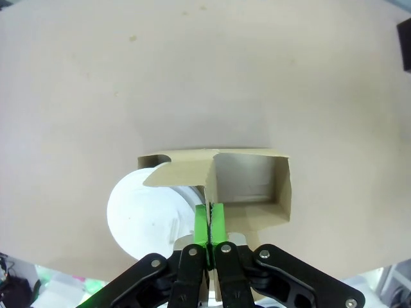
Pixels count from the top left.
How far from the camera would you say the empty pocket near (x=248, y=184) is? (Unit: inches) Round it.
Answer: I'd estimate 14 in.
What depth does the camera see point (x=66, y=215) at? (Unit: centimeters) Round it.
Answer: Roughly 36 cm from the viewpoint.
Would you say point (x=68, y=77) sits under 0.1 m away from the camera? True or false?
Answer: false
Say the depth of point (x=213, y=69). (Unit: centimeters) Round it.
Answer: Roughly 34 cm from the viewpoint.
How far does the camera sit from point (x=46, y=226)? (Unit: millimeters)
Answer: About 363 mm.
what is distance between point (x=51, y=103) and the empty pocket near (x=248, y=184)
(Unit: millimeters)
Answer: Somewhere around 362 mm.
